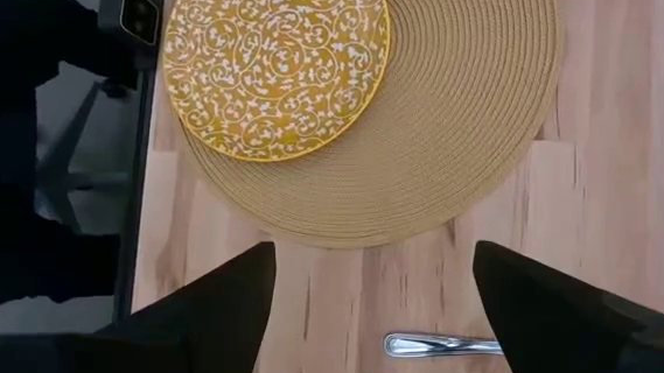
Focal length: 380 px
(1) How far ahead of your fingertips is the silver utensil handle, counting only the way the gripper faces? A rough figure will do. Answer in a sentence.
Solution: Along where the gripper points, the separation between its tips and the silver utensil handle is 16 cm.
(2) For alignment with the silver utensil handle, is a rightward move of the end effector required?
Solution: Yes.
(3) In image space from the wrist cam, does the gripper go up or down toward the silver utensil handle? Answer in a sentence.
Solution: In image space, the end effector points at the silver utensil handle after moving down.
